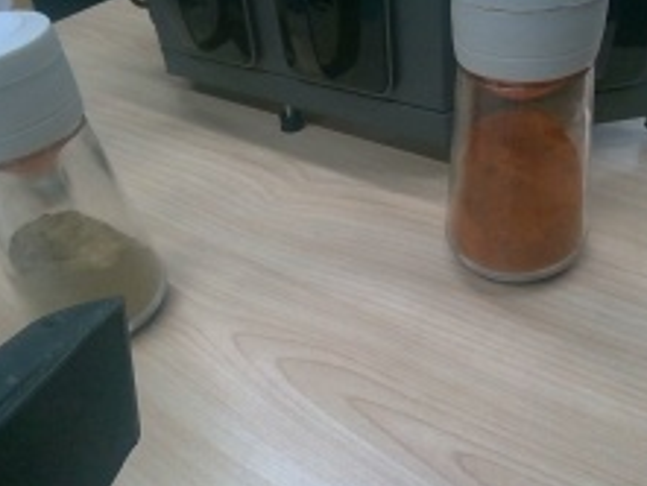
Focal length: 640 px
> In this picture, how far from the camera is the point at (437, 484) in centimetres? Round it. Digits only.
23
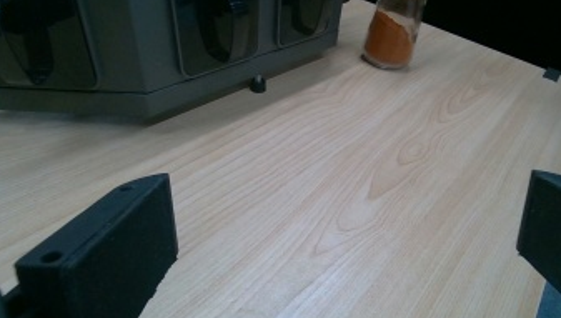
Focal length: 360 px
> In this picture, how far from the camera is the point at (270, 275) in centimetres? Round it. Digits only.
24
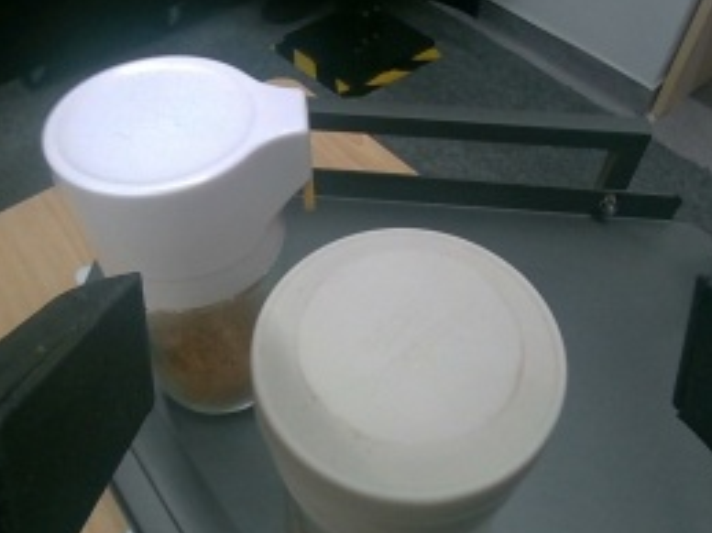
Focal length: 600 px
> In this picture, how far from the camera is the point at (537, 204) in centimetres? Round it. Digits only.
32
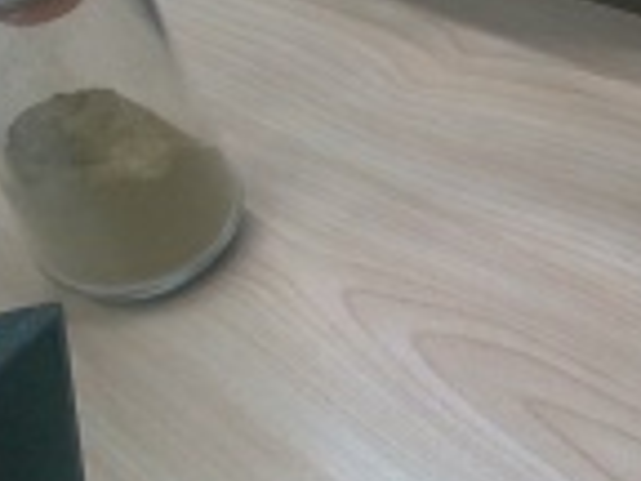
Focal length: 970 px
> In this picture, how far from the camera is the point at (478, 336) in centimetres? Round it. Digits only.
27
